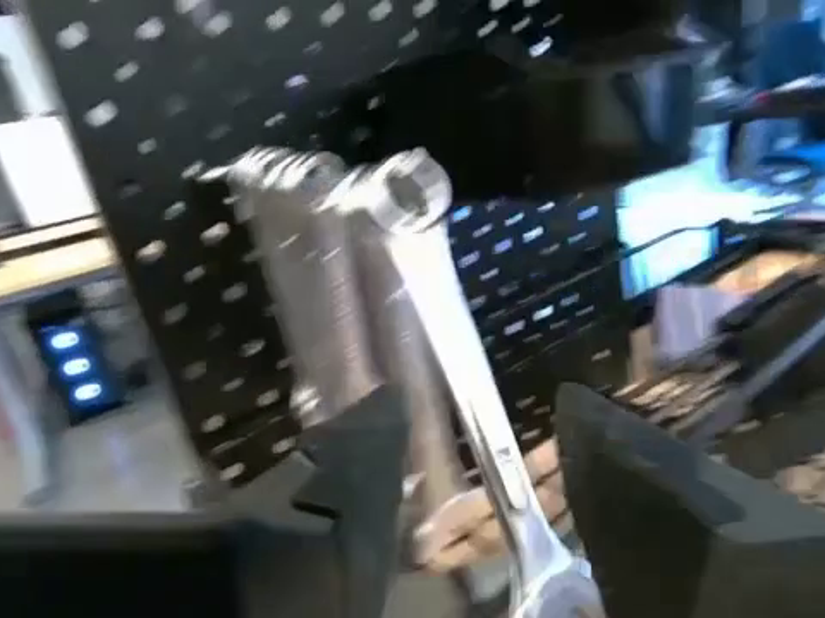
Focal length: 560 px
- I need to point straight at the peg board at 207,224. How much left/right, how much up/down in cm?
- To point right at the peg board at 207,224, I need to shift 9.6 centimeters to the left and 1.3 centimeters up.
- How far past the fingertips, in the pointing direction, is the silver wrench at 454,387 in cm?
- The approach-axis offset between the TCP and the silver wrench at 454,387 is 4.2 centimeters.
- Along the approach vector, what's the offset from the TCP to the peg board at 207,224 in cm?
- The remaining forward travel before the fingers are even with the peg board at 207,224 is 12.8 centimeters.
